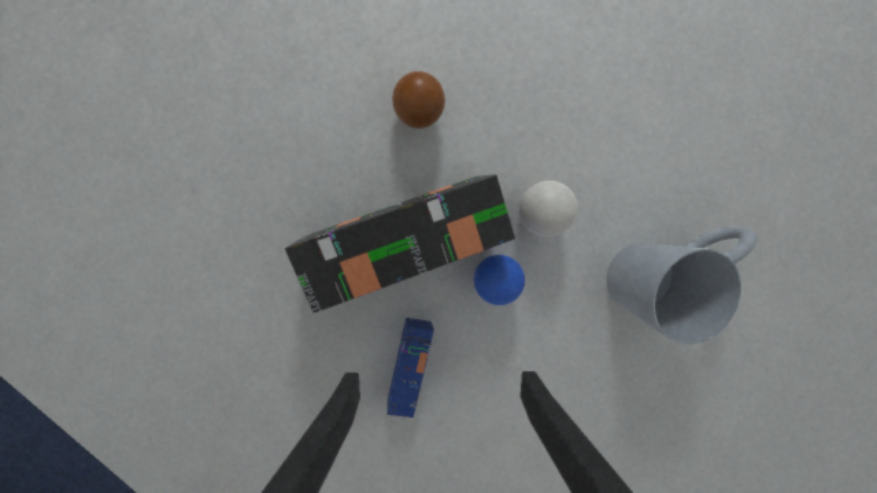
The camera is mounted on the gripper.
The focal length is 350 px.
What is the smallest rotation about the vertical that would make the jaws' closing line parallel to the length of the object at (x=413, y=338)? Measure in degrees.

77

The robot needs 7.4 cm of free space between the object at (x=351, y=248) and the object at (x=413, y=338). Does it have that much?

no

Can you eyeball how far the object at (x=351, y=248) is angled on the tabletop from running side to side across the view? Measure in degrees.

19

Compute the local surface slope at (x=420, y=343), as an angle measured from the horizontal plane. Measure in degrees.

0

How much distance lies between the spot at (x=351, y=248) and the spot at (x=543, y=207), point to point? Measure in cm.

13.6

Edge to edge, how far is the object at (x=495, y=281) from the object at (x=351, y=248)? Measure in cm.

1.6

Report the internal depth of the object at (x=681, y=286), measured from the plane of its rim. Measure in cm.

5.6

